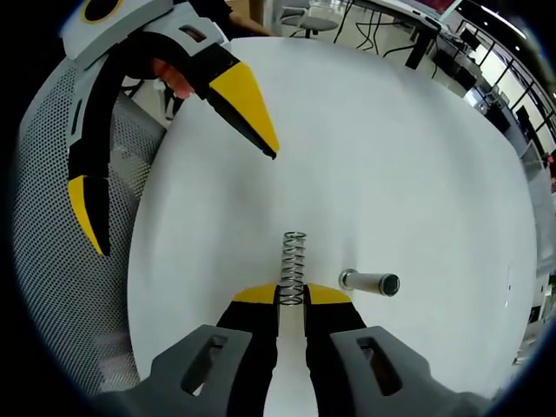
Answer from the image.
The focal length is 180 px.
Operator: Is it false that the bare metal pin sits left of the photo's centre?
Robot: yes
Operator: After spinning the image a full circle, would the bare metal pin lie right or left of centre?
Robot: right
